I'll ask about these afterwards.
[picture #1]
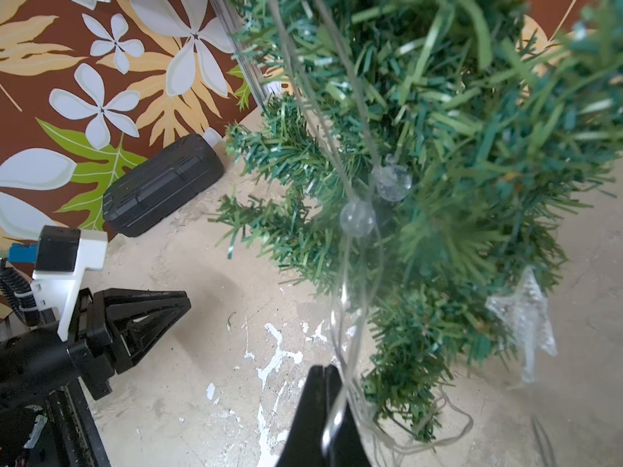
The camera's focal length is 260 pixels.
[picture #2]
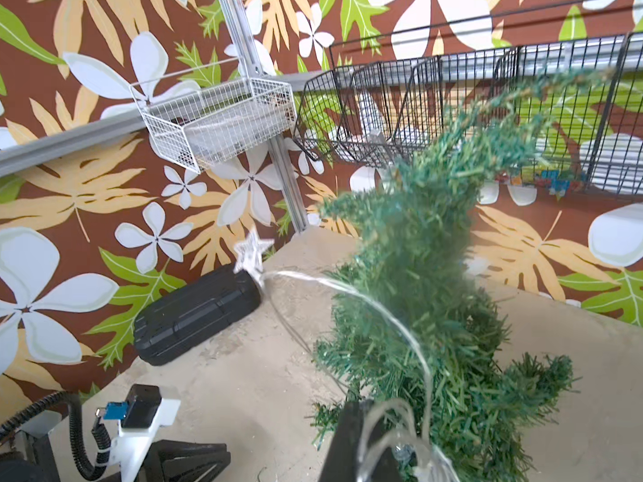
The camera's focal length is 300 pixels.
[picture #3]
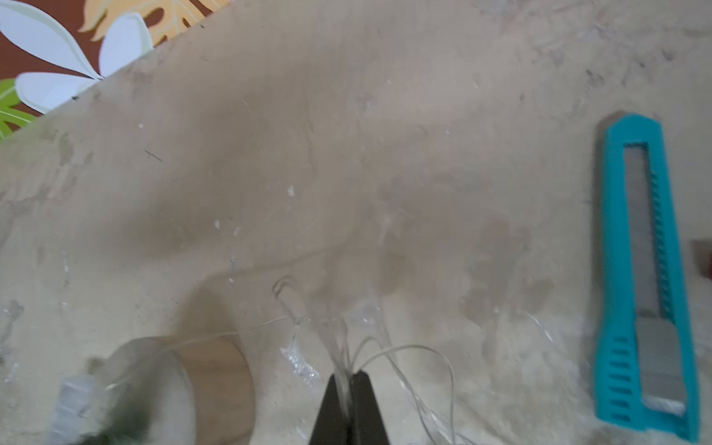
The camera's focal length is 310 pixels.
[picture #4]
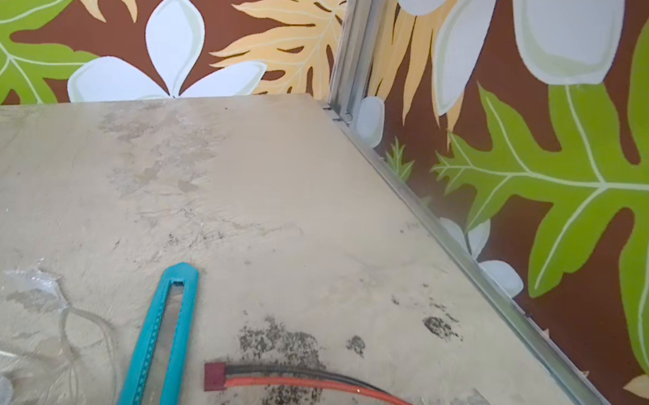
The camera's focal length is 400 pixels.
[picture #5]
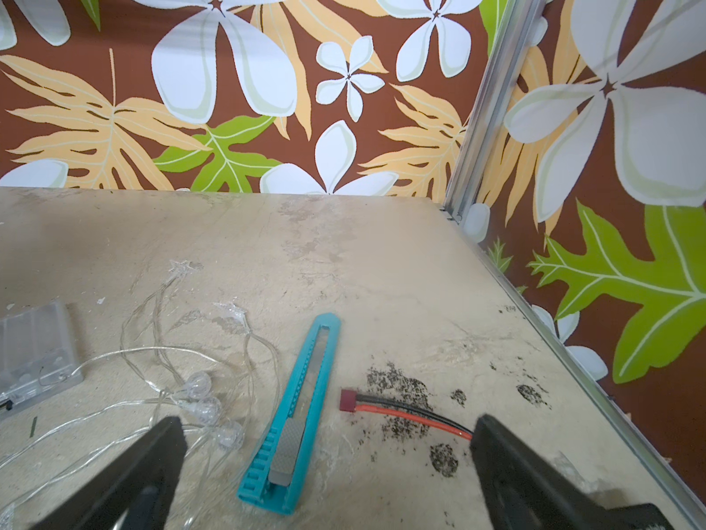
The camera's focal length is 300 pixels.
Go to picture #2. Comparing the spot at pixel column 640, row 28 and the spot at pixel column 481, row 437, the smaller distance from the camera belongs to the spot at pixel column 481, row 437.
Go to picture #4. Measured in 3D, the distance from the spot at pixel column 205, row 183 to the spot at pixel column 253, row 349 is 157 mm.
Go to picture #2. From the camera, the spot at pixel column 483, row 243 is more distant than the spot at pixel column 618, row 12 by 277 mm.
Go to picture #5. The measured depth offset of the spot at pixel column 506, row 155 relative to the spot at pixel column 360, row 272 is 117 mm.
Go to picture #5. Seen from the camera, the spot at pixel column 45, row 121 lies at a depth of 364 mm.
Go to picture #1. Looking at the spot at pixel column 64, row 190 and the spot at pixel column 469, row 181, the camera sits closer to the spot at pixel column 469, row 181.
